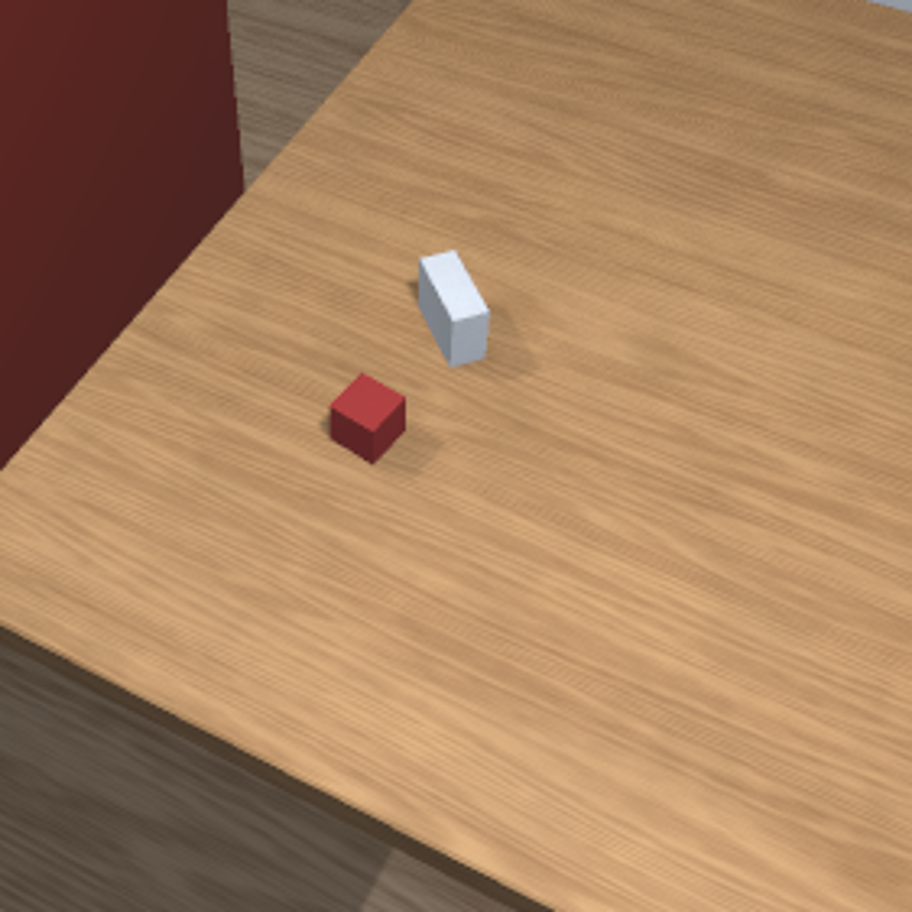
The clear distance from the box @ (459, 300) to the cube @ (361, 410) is 59 mm.
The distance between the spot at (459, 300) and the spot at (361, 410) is 101 mm.
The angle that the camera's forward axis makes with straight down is 37 deg.
